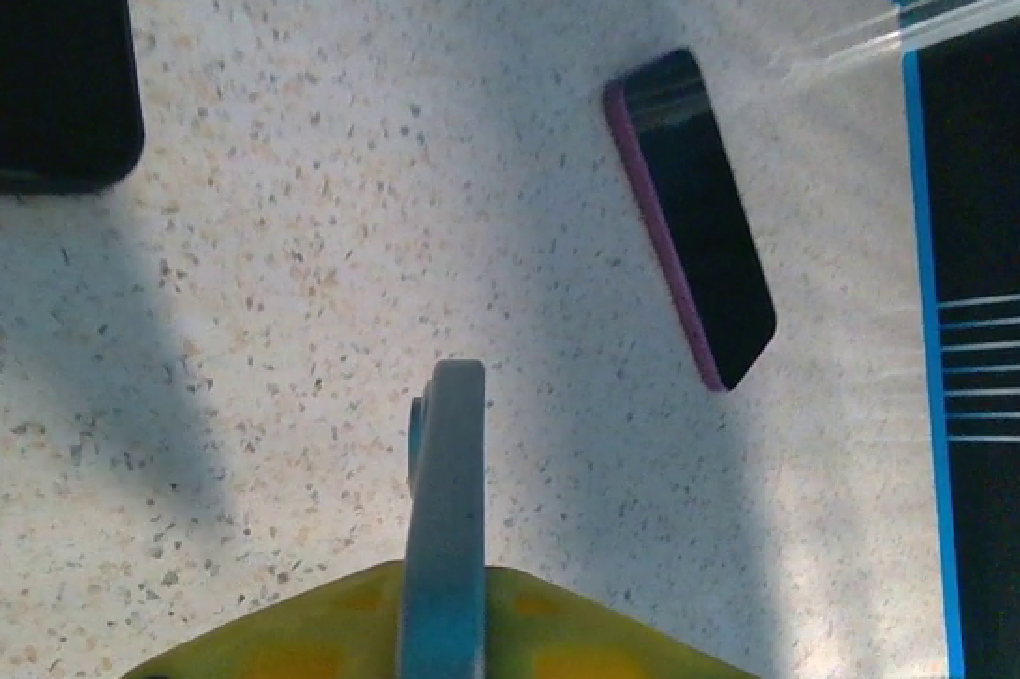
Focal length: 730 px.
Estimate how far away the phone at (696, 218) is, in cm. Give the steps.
True size ≈ 14.6 cm
Opposite edges: (643, 68), (749, 368)
Size in pixels = sqrt((749 - 643)^2 + (368 - 68)^2) = 318 px
Depth = focal length * true size / size in pixels = 730 * 14.6 / 318 = 33.5 cm
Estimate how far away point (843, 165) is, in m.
0.470
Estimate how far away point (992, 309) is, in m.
0.581
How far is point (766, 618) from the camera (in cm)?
34.5
